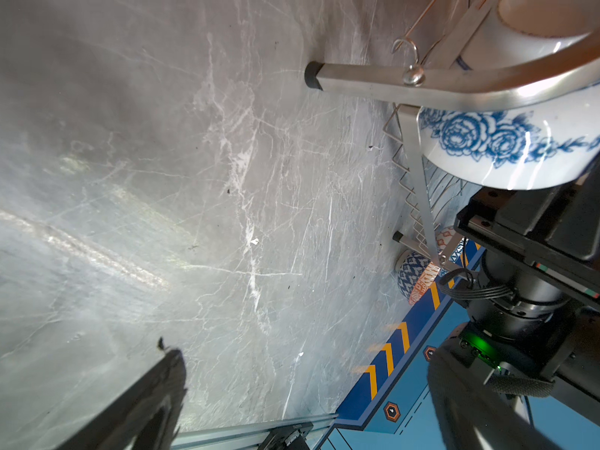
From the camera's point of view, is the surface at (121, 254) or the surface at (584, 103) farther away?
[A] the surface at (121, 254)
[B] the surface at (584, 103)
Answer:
A
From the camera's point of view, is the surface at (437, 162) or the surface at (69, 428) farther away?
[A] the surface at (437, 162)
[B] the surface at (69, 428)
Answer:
B
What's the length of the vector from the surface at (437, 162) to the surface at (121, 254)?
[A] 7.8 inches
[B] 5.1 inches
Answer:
A
